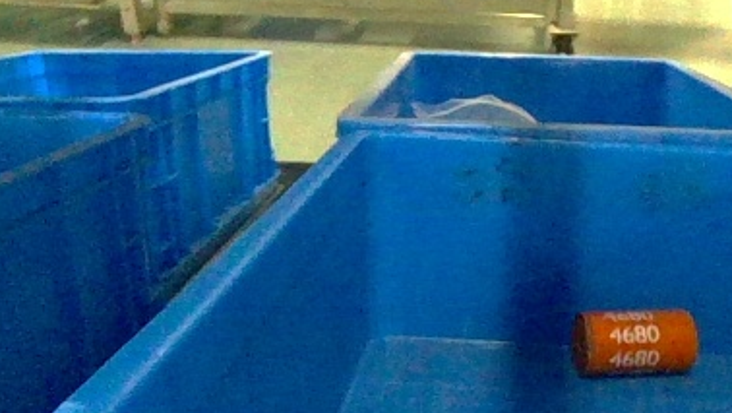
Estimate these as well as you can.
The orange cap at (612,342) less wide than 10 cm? yep
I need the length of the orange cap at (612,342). about 8.6 cm
